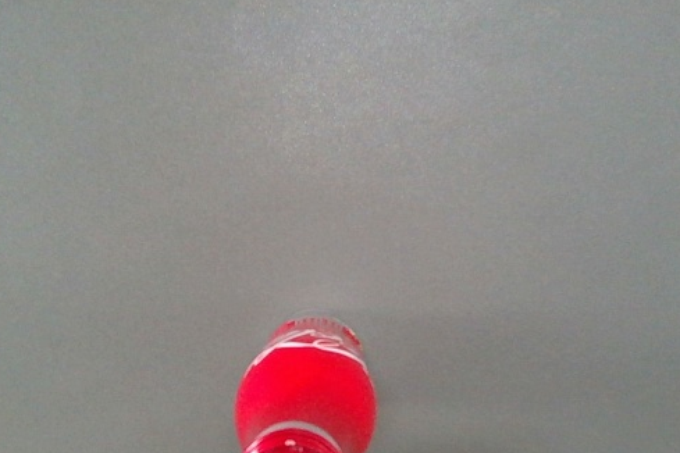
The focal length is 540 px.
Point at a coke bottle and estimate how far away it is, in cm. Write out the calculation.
Position in the image: (305, 403)
Endpoints: (238, 436), (365, 447)
Size in the image = √((365 − 238)² + (447 − 436)²) = 127 px
Physical size ≈ 4.0 cm
Distance = focal length × physical size / size in the image = 540 × 4.0 / 127 = 17.0 cm
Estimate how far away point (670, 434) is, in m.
0.309
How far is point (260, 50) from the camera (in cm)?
29.0
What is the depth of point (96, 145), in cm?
29.6
